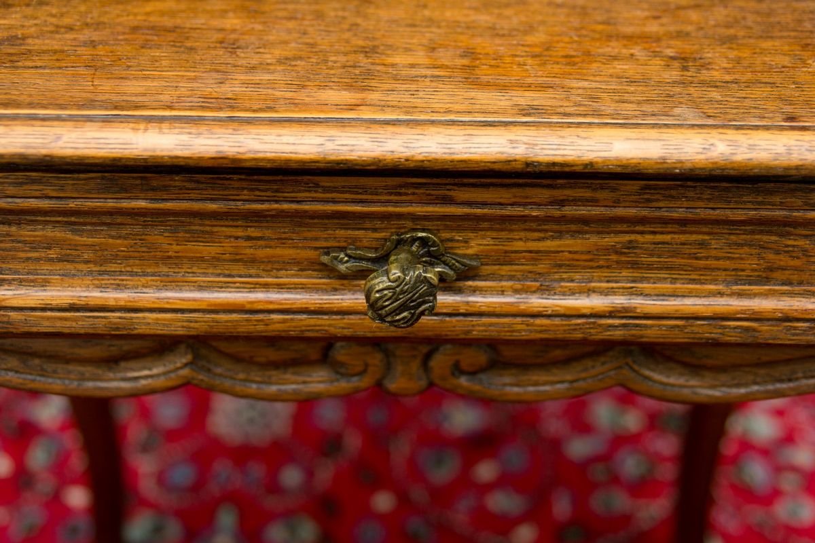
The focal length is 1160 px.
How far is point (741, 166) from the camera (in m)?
0.452
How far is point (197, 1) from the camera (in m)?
0.549
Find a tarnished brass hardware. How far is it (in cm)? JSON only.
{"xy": [401, 274], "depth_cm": 47.8}
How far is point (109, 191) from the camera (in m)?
0.467
